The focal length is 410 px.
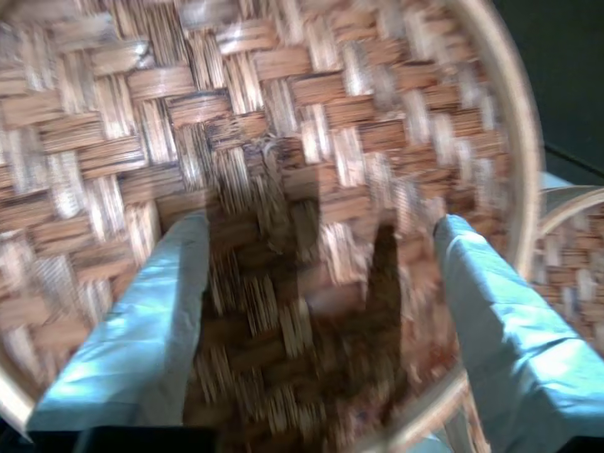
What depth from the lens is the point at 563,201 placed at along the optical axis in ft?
1.05

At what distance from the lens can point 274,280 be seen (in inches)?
7.20

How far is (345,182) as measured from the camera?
7.37 inches

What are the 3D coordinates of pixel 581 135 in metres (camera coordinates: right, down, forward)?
(0.244, -0.079, 0.365)

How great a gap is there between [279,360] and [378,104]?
0.414 feet

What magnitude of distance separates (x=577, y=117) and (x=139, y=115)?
36.8 cm

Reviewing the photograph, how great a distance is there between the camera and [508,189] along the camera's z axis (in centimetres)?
21.4

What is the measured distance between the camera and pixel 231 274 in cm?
17.8

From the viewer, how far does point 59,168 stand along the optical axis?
16.2 centimetres

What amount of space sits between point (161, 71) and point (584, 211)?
11.81 inches

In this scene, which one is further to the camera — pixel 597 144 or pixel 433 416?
pixel 597 144

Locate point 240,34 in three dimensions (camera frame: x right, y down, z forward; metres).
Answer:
(-0.027, -0.082, 0.175)

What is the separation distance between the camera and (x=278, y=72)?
17.8cm

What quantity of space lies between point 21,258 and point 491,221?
0.714 feet

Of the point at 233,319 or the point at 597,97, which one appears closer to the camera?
the point at 233,319

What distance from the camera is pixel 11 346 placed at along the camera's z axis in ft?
0.53

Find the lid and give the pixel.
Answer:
(235, 126)
